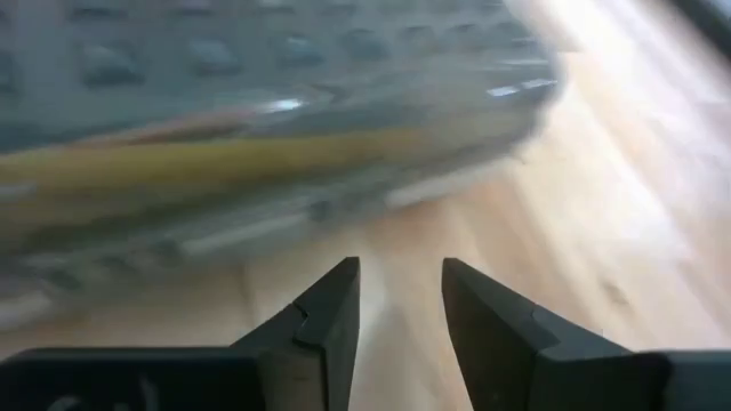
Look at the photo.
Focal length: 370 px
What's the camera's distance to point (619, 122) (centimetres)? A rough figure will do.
23 cm
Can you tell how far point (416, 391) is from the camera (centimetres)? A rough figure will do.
12 cm
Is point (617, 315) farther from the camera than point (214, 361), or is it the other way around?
point (617, 315)
